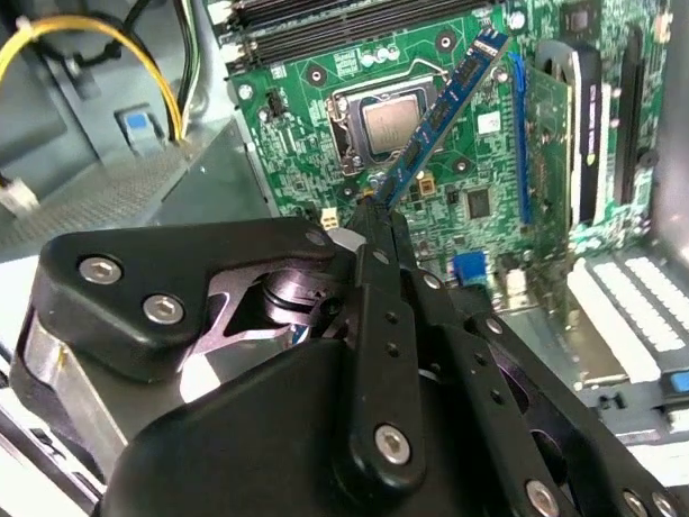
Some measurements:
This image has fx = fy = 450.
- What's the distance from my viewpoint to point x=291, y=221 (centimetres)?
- 11.9 cm
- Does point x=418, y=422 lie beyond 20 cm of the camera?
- no
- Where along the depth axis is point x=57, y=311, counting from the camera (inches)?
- 2.7 in
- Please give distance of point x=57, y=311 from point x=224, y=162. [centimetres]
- 19.3 cm
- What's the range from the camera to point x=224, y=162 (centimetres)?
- 25.1 cm
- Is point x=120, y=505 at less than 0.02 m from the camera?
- no
